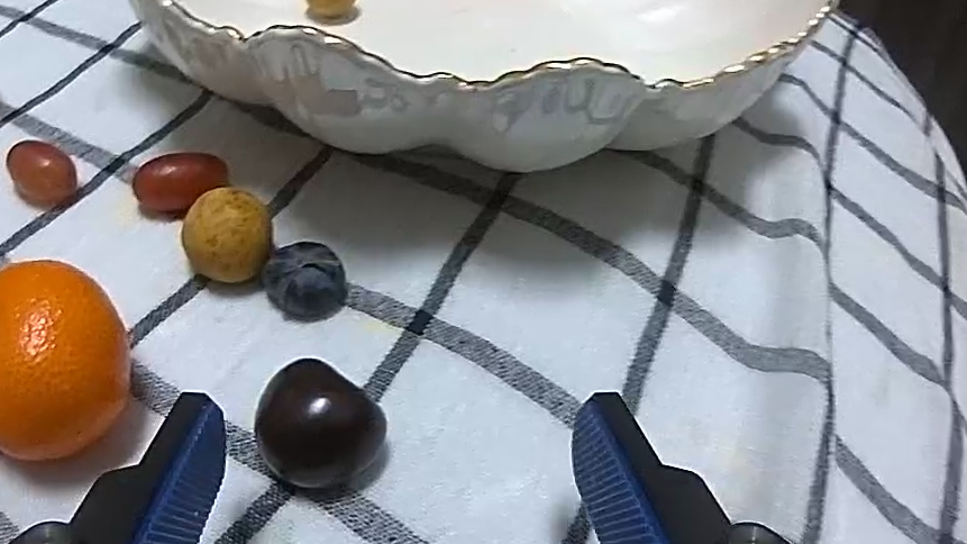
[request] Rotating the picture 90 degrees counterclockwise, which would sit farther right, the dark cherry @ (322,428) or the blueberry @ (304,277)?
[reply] The dark cherry
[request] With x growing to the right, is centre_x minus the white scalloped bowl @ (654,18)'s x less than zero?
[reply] Yes
